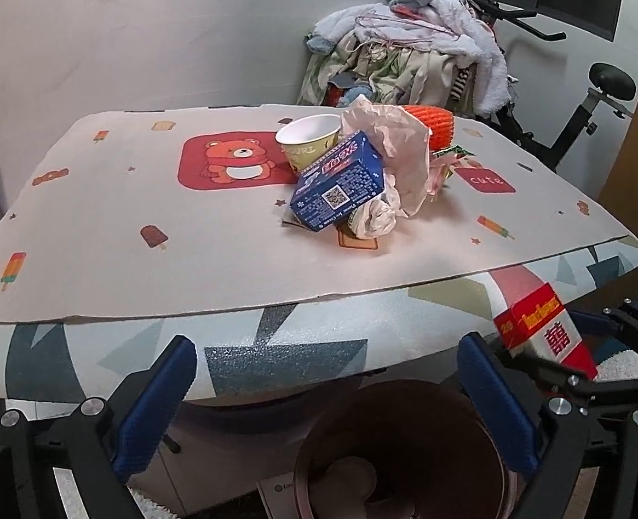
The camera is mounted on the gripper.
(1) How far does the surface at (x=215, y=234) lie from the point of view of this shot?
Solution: 312mm
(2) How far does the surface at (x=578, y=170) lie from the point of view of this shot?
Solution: 1143mm
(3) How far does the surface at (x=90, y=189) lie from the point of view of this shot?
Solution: 342mm
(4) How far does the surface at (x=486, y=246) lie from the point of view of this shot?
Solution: 347mm
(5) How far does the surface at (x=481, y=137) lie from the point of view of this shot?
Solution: 665mm
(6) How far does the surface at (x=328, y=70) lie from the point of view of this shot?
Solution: 1128mm
